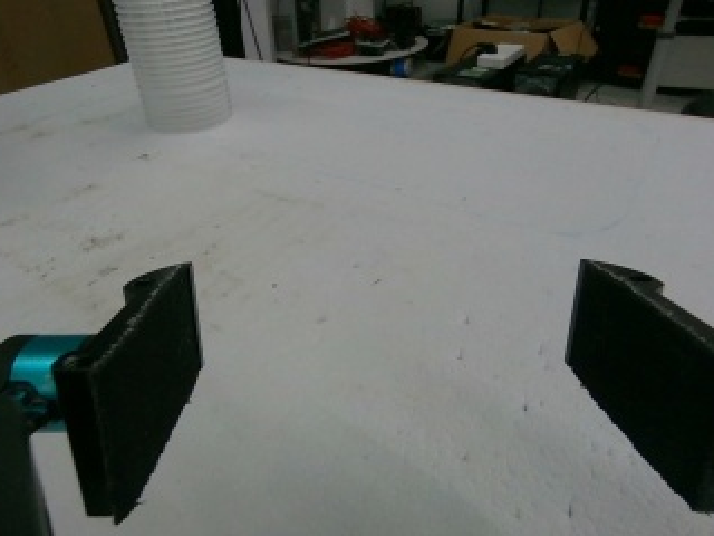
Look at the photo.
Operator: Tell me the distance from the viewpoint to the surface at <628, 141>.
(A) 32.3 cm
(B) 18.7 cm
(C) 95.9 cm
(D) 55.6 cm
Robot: (A) 32.3 cm
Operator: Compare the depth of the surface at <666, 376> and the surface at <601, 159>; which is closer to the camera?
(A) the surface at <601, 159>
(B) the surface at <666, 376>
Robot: (B) the surface at <666, 376>
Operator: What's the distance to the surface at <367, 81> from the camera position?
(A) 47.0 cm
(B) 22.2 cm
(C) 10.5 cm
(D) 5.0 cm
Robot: (A) 47.0 cm
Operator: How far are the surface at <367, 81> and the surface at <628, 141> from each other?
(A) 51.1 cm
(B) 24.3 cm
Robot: (B) 24.3 cm
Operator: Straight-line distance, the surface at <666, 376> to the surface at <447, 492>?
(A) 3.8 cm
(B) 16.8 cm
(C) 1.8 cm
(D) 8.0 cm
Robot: (D) 8.0 cm
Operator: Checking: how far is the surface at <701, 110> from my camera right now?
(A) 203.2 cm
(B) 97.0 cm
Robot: (B) 97.0 cm
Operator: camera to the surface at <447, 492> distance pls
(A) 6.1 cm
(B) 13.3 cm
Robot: (B) 13.3 cm
